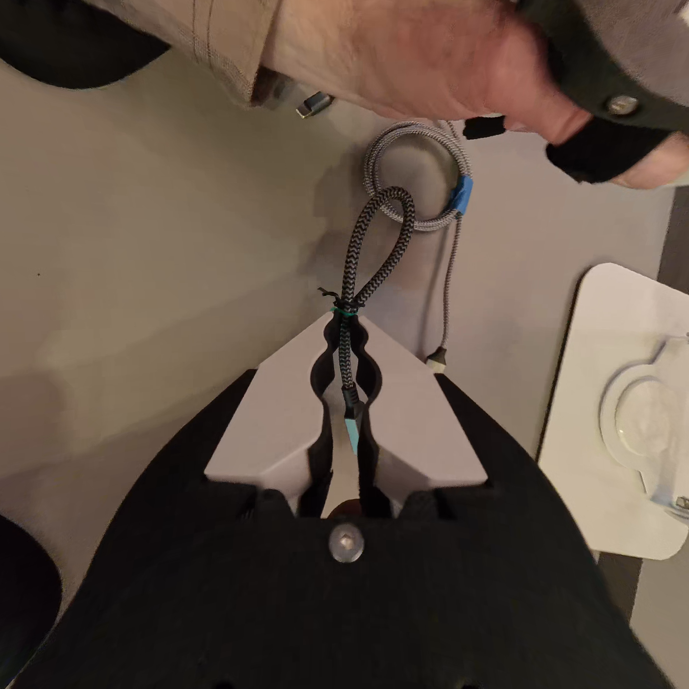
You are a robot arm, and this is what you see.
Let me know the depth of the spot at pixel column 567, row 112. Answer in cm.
9.0 cm
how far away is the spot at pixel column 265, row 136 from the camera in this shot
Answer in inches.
7.3 in
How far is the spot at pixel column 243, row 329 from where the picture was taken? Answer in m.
0.183 m
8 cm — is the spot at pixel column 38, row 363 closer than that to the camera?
No
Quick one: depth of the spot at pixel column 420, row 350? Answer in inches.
8.2 in
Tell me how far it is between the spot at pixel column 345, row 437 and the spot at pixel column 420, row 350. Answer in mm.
80 mm
